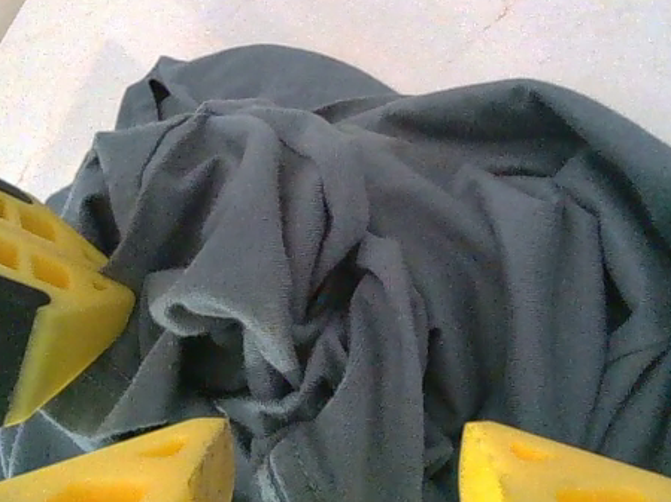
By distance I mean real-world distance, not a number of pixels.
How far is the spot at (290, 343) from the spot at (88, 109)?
~0.378 meters
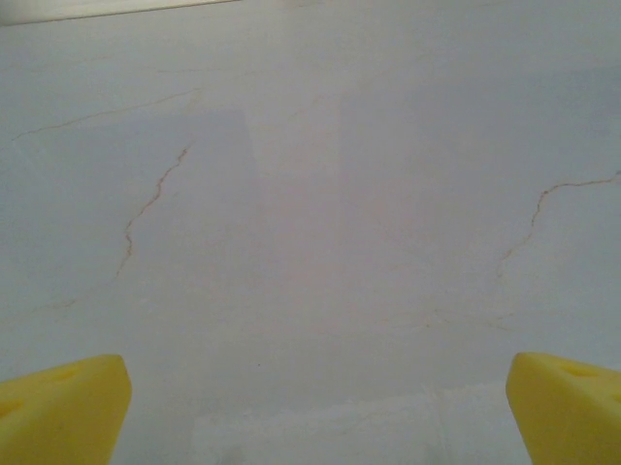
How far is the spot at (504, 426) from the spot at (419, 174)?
~0.129 meters
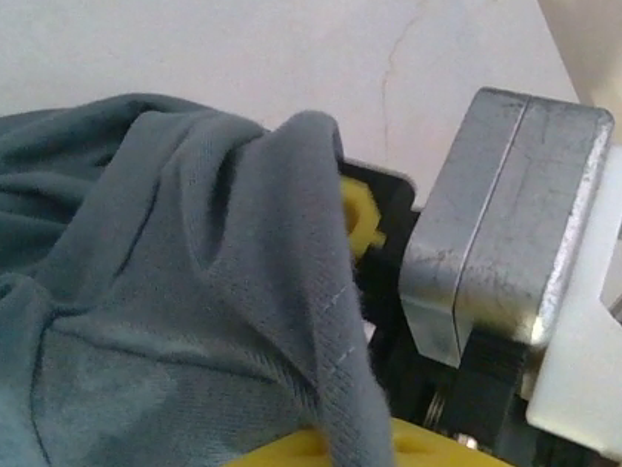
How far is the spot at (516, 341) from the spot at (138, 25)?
~0.281 meters
